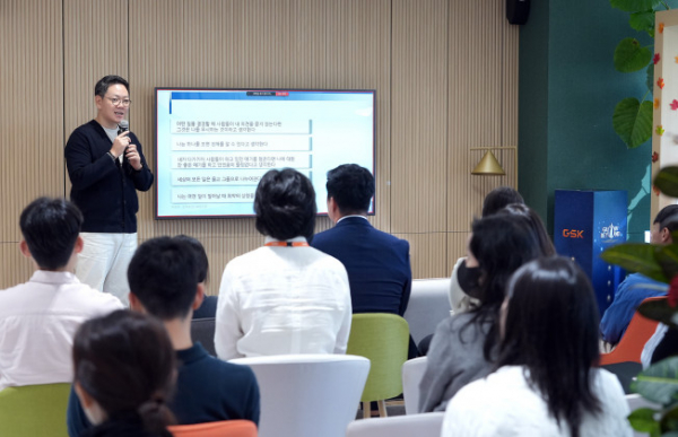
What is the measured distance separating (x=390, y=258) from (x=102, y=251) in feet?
7.92

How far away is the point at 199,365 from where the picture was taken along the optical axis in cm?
182

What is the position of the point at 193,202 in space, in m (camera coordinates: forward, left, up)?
(6.11, 1.13, 0.12)

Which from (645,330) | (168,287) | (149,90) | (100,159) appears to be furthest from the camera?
(149,90)

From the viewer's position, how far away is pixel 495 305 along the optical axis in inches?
85.7

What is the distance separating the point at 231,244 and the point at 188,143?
2.89 ft

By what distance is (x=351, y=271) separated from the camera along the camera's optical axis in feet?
11.1

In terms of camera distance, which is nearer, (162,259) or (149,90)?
(162,259)

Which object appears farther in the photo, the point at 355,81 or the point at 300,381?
the point at 355,81

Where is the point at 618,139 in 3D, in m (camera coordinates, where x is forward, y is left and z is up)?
(6.61, -2.35, 0.67)

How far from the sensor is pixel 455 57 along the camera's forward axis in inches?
264

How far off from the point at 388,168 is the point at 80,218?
4066mm

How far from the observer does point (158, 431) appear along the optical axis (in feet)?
4.42

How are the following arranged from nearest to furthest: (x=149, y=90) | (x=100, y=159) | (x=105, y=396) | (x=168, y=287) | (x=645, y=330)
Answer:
(x=105, y=396) < (x=168, y=287) < (x=645, y=330) < (x=100, y=159) < (x=149, y=90)

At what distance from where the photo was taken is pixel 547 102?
6391 mm

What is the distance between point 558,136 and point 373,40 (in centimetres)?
171

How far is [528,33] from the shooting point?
264 inches

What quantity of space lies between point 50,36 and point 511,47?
3.77m

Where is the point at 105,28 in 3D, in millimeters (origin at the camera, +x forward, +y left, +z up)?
(5934, 1760, 1432)

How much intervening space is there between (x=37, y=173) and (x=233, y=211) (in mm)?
1486

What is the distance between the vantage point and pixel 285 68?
6293mm

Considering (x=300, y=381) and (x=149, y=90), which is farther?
(x=149, y=90)

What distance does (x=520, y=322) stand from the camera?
1.60 m
